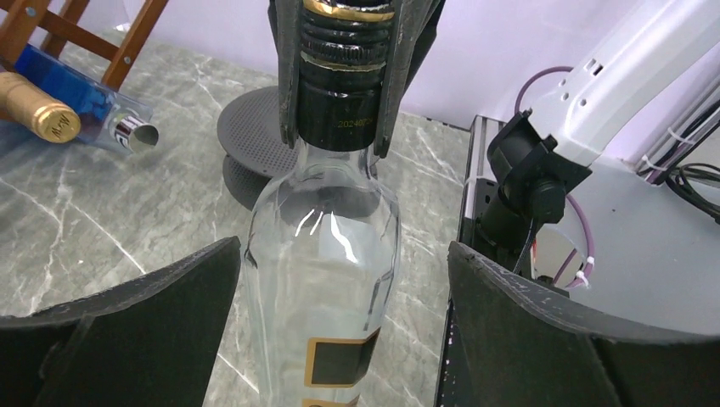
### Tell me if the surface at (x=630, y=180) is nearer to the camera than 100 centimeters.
Yep.

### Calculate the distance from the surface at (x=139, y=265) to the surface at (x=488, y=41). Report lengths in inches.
22.4 inches.

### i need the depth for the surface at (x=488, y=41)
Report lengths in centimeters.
57.6 centimeters.

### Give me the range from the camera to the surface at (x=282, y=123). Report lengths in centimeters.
13.0 centimeters.

